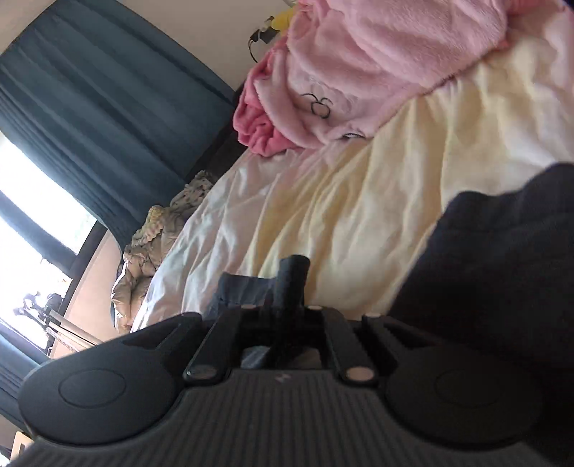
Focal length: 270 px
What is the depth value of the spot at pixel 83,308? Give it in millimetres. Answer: 1299
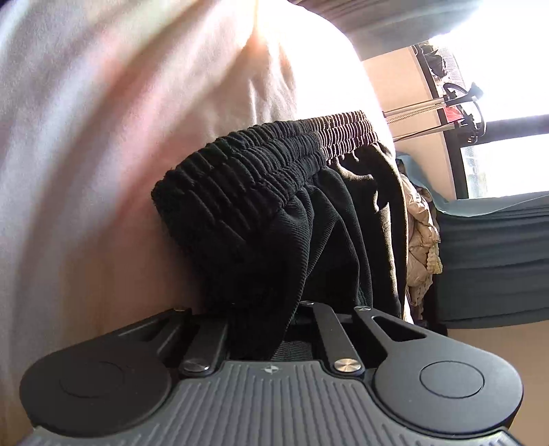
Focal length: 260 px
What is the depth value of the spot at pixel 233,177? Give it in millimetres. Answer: 103
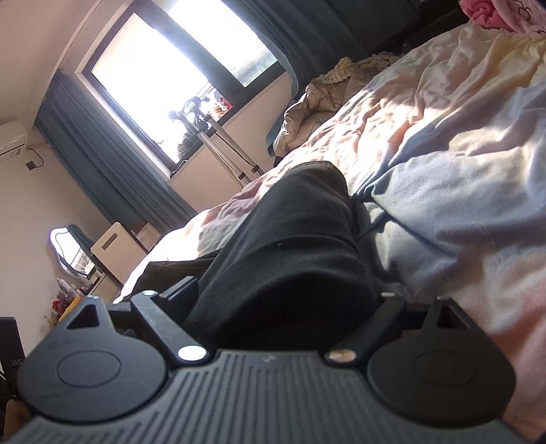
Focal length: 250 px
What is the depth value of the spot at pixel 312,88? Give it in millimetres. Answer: 1098
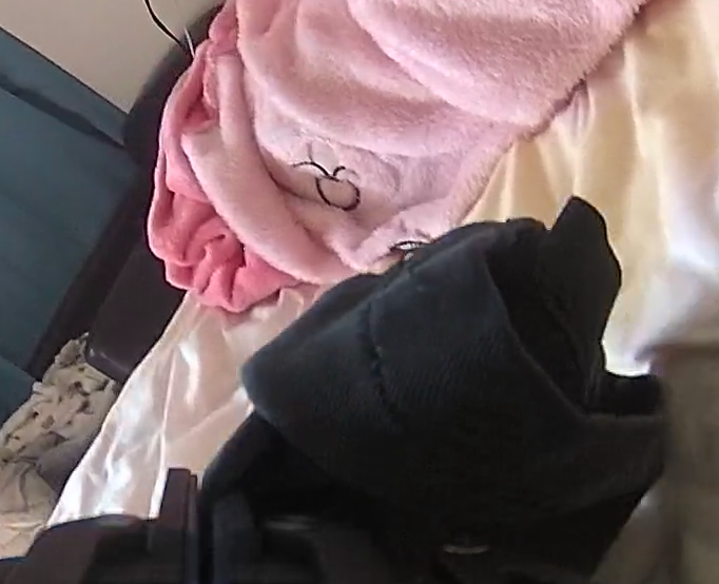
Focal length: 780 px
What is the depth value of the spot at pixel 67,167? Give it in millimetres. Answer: 1815
